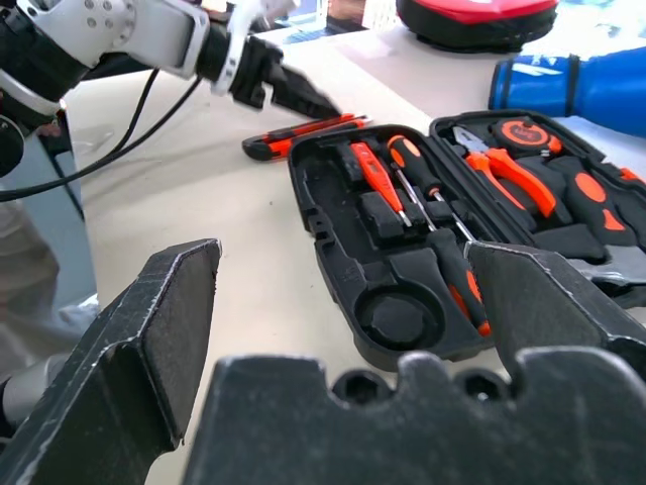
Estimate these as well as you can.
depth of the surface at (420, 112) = 446 millimeters.
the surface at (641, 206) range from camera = 313 millimeters.
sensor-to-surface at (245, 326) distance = 261 millimeters.
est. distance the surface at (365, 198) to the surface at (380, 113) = 169 millimeters.
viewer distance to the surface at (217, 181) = 376 millimeters.
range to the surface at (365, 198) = 319 millimeters.
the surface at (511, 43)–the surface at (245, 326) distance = 552 millimeters.
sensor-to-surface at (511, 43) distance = 558 millimeters.
